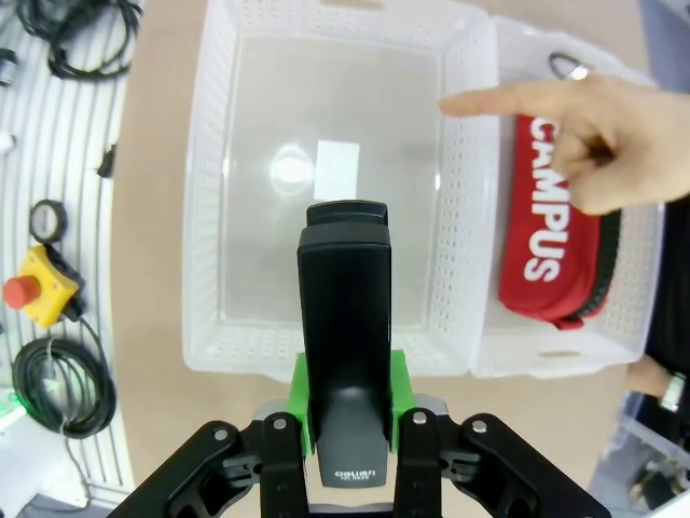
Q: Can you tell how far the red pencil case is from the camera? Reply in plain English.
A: About 0.291 m from the camera.
